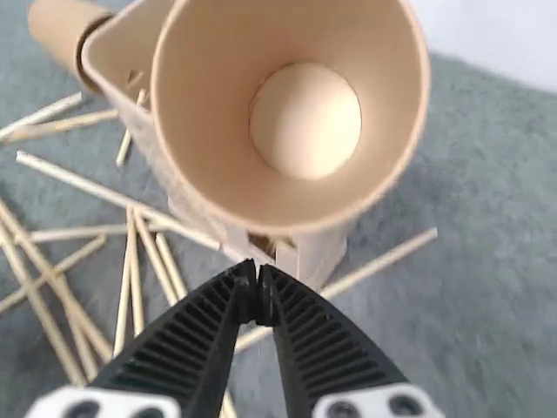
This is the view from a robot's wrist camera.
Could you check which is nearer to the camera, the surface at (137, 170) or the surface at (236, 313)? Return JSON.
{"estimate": "surface at (236, 313)"}
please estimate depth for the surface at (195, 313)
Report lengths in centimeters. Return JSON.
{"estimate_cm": 10.5}
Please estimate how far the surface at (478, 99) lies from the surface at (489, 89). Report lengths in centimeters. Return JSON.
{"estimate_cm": 1.9}
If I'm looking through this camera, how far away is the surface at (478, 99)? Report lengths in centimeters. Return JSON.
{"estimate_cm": 38.4}
